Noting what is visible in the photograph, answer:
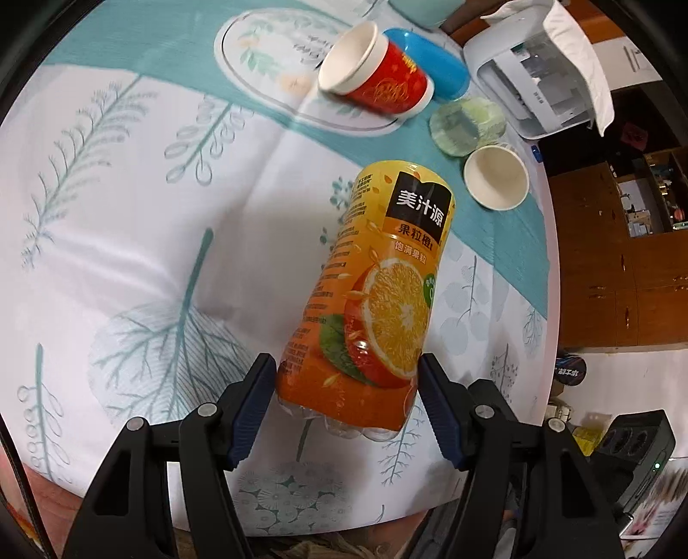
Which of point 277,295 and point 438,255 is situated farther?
point 277,295

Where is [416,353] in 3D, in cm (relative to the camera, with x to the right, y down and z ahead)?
(3.1, 2.5, 10.4)

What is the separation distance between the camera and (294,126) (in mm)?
152

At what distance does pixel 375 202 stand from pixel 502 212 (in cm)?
27.4

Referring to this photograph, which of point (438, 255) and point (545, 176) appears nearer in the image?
point (438, 255)

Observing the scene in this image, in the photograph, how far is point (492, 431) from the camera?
0.06 meters

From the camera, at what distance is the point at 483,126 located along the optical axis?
7.45 inches

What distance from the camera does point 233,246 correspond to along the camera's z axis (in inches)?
5.09

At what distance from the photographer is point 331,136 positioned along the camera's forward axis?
16.7cm

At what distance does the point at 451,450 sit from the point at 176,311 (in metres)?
0.13

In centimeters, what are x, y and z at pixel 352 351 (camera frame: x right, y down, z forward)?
(0.4, 2.1, 9.2)

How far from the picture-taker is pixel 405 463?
0.581ft

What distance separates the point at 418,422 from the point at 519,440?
0.14 metres

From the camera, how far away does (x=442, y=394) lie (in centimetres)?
8.4

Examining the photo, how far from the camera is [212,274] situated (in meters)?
0.12

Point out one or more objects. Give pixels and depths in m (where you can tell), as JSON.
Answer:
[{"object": "orange juice cup", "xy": [379, 301], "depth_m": 0.098}, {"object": "red paper cup", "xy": [374, 77], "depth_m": 0.138}, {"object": "blue case", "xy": [434, 59]}, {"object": "green cup", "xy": [466, 125], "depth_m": 0.193}, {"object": "white appliance", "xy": [542, 77]}, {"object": "checked white paper cup", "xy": [496, 176], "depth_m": 0.230}]

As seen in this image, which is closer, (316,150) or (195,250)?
(195,250)

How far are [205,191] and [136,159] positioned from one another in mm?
50
